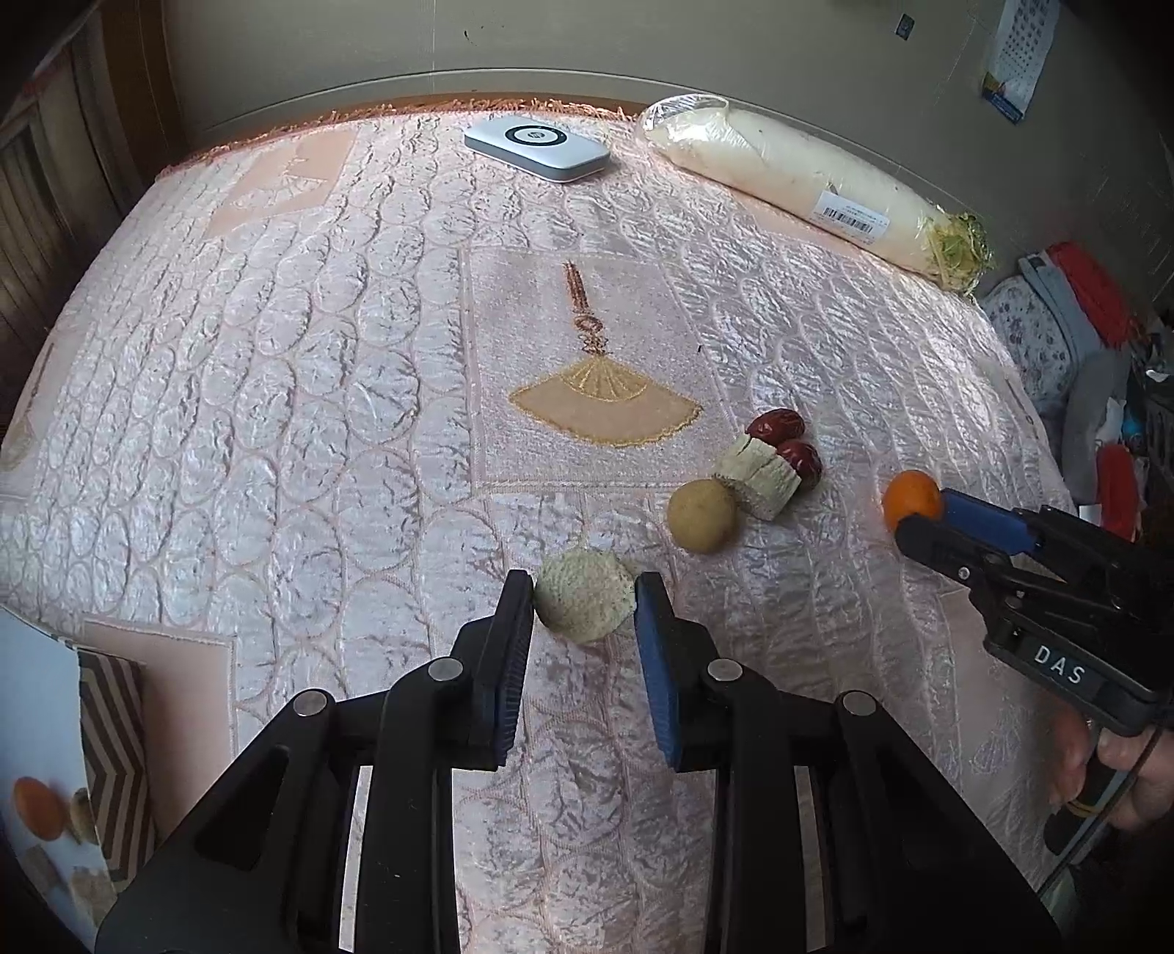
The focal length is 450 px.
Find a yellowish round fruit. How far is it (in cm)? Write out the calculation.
Location: (701, 514)
Opposite edges: (690, 482), (715, 552)
Size in pixels = sqrt((715 - 690)^2 + (552 - 482)^2) = 74 px
True size ≈ 2.5 cm
Distance = focal length * true size / size in pixels = 450 * 2.5 / 74 = 15.2 cm
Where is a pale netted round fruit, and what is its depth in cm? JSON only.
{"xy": [585, 606], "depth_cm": 11.6}
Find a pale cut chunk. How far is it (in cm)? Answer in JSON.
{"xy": [756, 478], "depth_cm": 14.2}
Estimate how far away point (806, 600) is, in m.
0.154
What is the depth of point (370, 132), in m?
0.258
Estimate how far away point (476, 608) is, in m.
0.136
